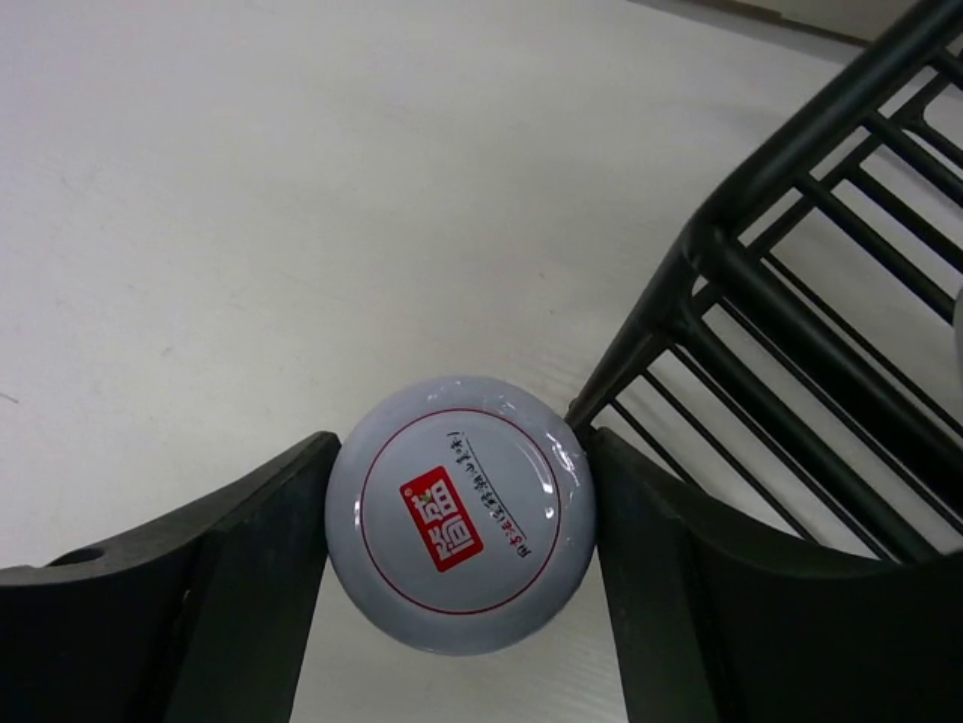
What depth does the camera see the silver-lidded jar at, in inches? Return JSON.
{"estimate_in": 4.8}
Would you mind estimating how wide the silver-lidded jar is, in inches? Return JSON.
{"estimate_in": 2.2}
